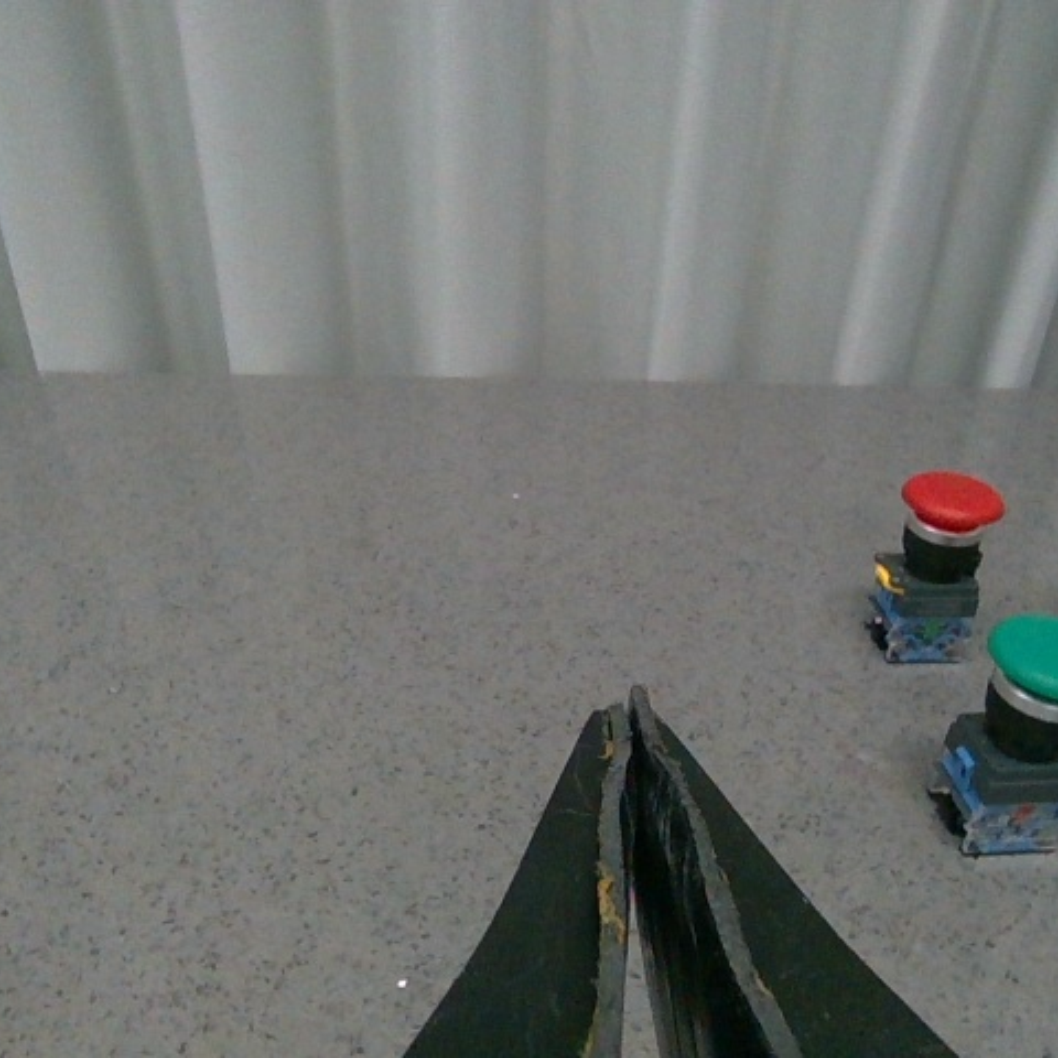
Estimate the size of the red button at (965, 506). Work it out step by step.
Physical span ≈ 3.7 cm
Opposite edges: (904, 486), (1000, 518)
Span in pixels = √((1000 − 904)² + (518 − 486)²) = 101 px
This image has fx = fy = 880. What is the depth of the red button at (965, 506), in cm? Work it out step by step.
Distance from the camera = focal length × physical span ÷ span in pixels = 880 × 3.7 ÷ 101 = 32.2 cm
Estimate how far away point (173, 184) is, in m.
0.627
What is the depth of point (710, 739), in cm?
33.7
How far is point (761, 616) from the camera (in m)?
0.407
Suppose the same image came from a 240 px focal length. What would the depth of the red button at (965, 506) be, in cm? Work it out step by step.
Distance from the camera = focal length × physical span ÷ span in pixels = 240 × 3.7 ÷ 101 = 8.8 cm
